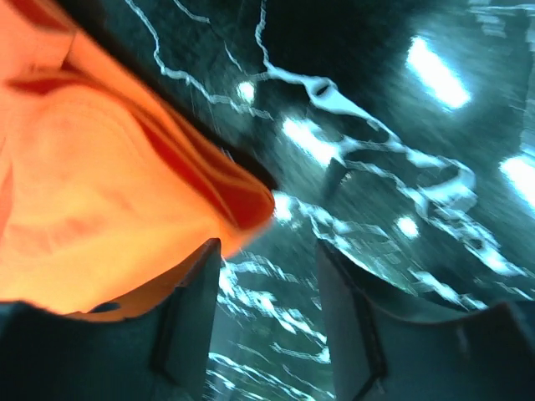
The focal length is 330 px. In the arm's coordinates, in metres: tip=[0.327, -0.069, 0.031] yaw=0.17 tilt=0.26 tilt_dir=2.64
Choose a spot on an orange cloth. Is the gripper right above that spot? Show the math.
Orange cloth: pixel (114, 188)
Where the gripper would land: (275, 217)
Gap right in the picture ~ -0.081 m
Gap up in the picture ~ 0.013 m
Picture right, in the arm's axes = (cos(yaw), sin(yaw)) = (cos(0.17), sin(0.17)) = (0.986, 0.169)
Picture up, in the arm's axes = (-sin(yaw), cos(yaw)) = (-0.169, 0.986)
Move = gap right * picture right + gap up * picture up = -0.081 * (0.986, 0.169) + 0.013 * (-0.169, 0.986) = (-0.082, -0.001) m
Goal = tip + move = (0.327, -0.069) + (-0.082, -0.001) = (0.245, -0.070) m
Distance to move = sqrt((-0.082)**2 + (-0.001)**2) = 0.082 m
Lined up (within 0.02 m)? 0.082 >= 0.02, so no
